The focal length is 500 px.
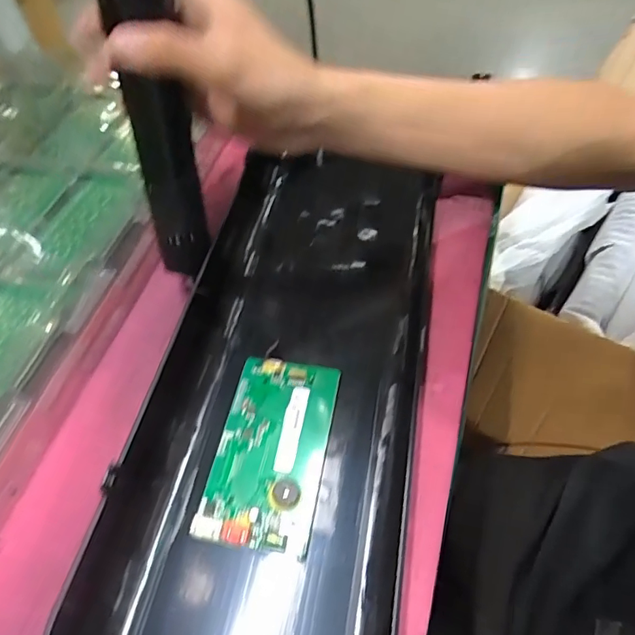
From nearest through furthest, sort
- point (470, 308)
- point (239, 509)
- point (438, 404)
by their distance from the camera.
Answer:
point (239, 509)
point (438, 404)
point (470, 308)

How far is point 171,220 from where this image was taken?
32.3 cm

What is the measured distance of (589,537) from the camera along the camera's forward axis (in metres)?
0.40

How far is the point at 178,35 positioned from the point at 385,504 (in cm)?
26.6

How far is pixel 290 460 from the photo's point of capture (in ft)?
0.90

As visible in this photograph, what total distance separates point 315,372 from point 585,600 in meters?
0.27

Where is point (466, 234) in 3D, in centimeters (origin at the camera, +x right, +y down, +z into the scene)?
(11.0, -6.2, 37.1)

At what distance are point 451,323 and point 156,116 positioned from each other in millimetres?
221

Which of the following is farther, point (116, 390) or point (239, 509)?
point (116, 390)

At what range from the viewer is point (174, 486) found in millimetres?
281

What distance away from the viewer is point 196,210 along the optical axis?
12.70 inches

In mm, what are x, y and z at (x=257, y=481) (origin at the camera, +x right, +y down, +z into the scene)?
(-33, 89, 272)

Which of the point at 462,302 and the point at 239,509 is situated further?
the point at 462,302

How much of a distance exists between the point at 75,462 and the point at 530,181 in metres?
0.35

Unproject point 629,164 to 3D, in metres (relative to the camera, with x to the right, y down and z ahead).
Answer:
(0.207, -0.102, 0.332)

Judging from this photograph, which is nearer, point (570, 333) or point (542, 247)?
point (570, 333)

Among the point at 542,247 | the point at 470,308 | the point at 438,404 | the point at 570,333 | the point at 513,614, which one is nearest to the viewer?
the point at 438,404

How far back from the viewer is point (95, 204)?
0.39 metres

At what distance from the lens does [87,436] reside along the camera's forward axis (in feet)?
1.00

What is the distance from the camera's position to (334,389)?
0.988 ft

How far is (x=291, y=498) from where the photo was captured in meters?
0.26

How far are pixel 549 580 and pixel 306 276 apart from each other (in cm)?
31.3

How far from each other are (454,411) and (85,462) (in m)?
0.22
